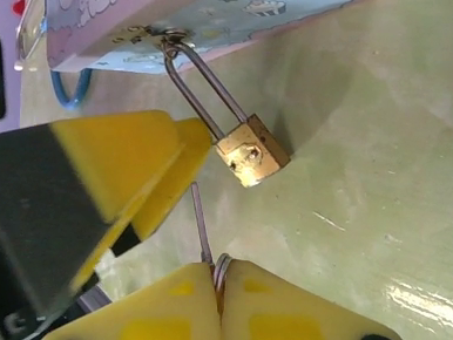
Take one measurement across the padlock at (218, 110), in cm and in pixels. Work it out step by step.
True size ≈ 7.5 cm
Edge pixels: (163, 41), (270, 175)
Apparent size = √((270 − 163)² + (175 − 41)²) = 171 px
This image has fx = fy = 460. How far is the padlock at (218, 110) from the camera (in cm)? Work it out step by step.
Depth = focal length × true size ÷ apparent size = 460 × 7.5 ÷ 171 = 20.2 cm
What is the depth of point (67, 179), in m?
0.134
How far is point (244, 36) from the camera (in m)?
0.213
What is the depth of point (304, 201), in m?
0.193
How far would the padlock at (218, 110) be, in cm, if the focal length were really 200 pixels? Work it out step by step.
Depth = focal length × true size ÷ apparent size = 200 × 7.5 ÷ 171 = 8.8 cm
